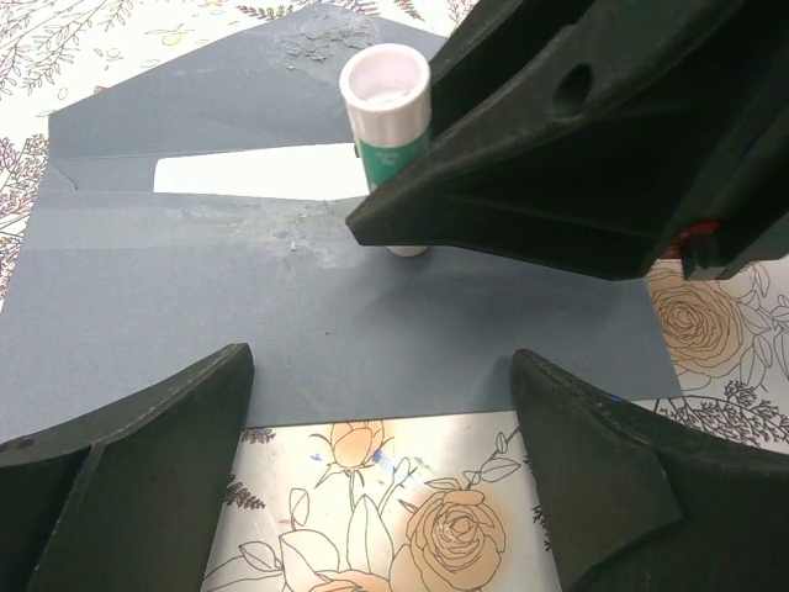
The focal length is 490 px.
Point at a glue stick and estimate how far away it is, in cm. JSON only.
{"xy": [385, 80], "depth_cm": 11.1}
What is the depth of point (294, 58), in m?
0.192
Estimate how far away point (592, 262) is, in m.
0.126
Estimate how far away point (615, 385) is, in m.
0.151
